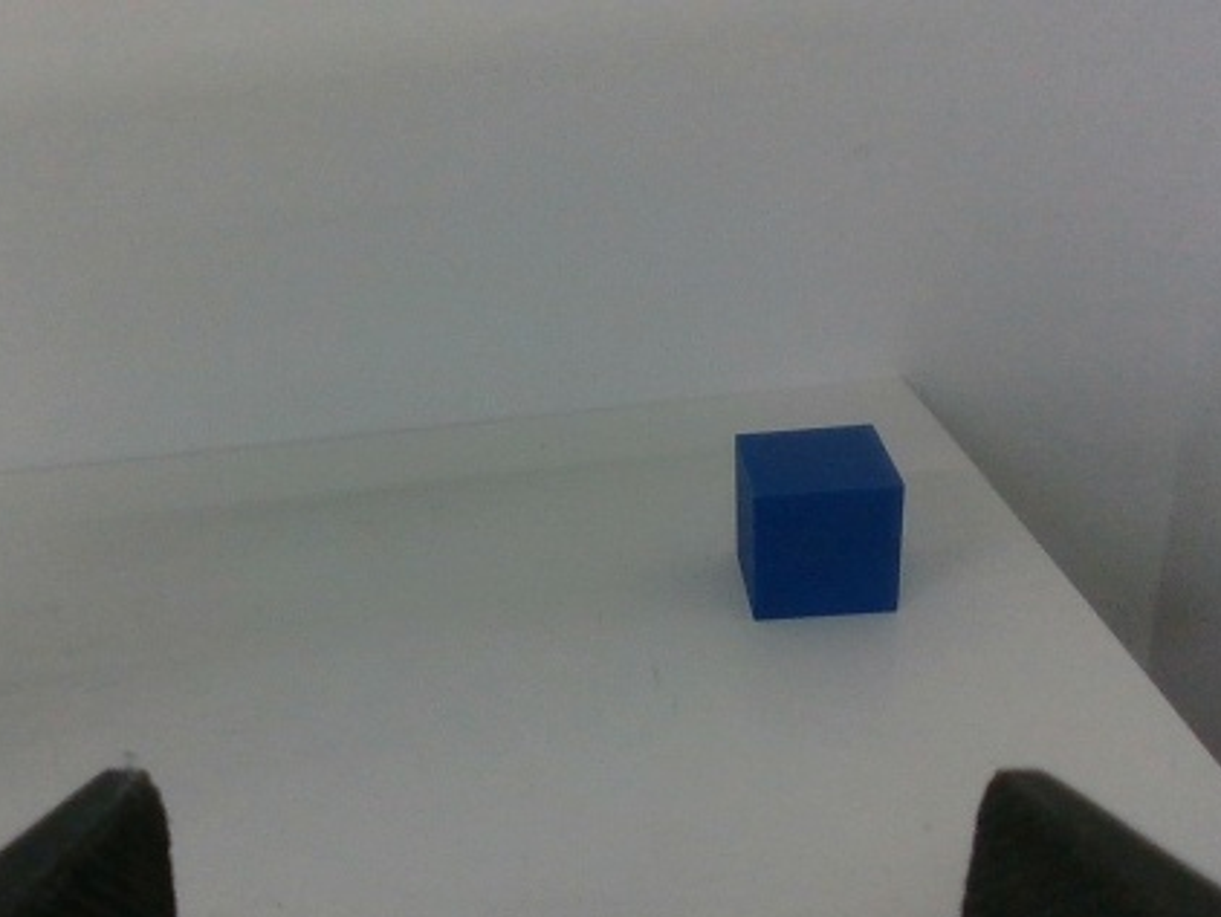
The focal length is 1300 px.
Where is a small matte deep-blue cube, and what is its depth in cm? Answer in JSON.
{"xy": [817, 475], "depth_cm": 44.8}
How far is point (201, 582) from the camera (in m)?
0.536
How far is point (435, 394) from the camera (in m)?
0.640
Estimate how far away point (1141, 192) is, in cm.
60.5
